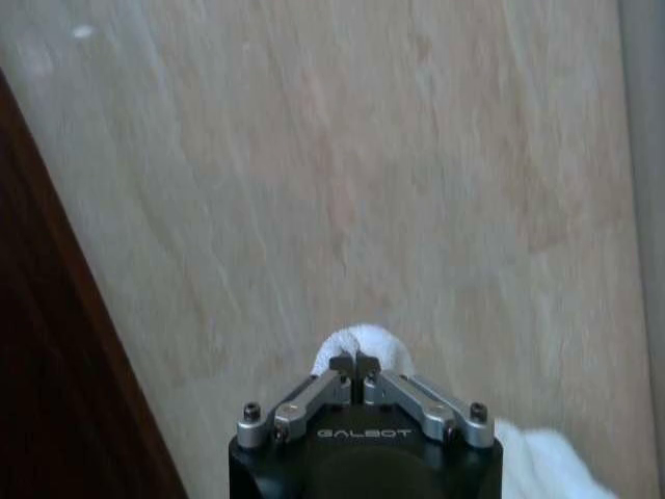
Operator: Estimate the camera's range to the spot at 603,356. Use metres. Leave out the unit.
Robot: 0.356
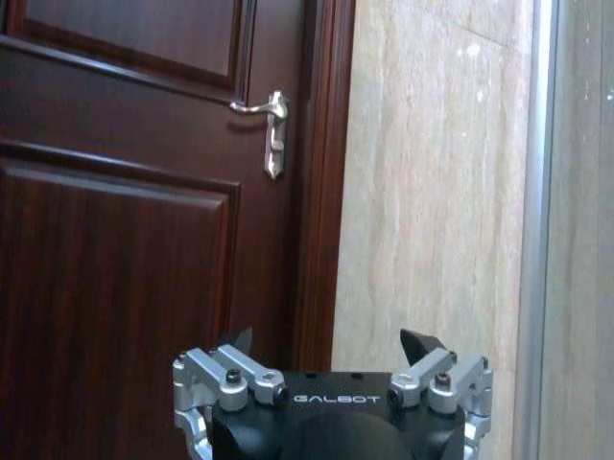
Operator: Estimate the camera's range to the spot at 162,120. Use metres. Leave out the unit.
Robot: 0.610
